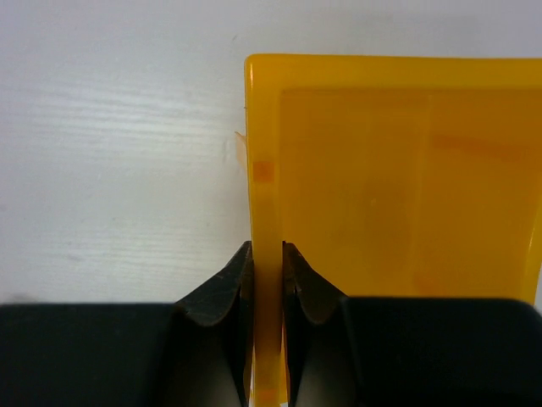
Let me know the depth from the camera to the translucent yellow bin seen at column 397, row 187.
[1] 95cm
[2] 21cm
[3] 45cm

2

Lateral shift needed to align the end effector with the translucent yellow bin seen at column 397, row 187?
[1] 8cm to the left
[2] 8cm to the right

2

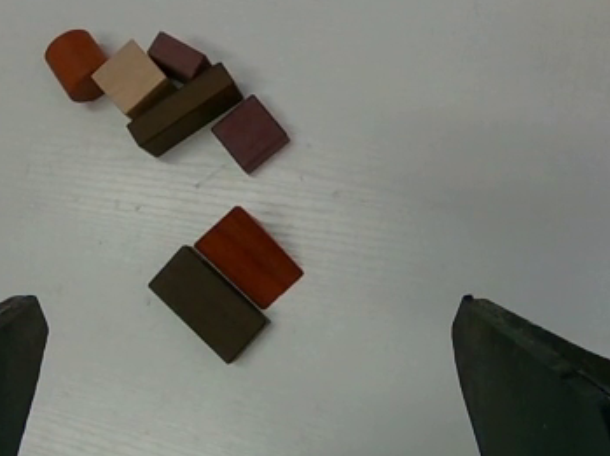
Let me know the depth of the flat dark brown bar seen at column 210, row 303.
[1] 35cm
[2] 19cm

1

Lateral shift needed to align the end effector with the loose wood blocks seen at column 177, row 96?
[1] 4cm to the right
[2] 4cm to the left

2

